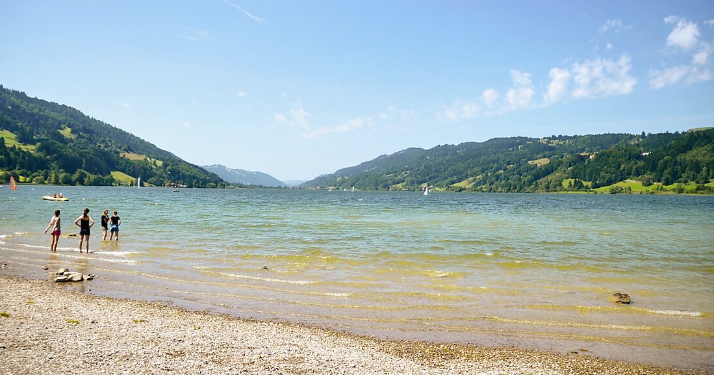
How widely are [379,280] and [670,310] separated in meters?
10.9

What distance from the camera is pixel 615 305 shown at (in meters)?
15.2

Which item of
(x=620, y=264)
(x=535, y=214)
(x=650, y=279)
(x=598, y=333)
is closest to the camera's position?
(x=598, y=333)

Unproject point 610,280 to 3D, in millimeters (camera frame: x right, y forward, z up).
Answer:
(12101, 19690, -4452)

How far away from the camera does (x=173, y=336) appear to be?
1039cm

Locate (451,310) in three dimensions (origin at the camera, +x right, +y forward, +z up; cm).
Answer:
(324, 1408, -426)

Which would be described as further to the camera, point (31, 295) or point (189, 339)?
point (31, 295)

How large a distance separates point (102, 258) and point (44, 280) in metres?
6.04

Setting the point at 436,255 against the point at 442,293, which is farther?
the point at 436,255

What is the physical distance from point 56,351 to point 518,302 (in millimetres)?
14309

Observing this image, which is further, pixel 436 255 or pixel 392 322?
pixel 436 255

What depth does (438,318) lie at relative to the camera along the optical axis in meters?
13.2

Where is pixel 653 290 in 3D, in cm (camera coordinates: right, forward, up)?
(1273, 1775, -445)

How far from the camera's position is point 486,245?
100 feet

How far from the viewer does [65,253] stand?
24011mm

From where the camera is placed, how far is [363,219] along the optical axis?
189 feet

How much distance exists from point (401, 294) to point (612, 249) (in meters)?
22.3

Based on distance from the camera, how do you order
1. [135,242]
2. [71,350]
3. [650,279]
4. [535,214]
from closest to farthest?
[71,350]
[650,279]
[135,242]
[535,214]

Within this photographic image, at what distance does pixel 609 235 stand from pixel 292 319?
3816cm

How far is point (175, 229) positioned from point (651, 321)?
122 feet

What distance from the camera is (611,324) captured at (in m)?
13.1

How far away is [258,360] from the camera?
29.8 ft

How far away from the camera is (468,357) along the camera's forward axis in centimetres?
998
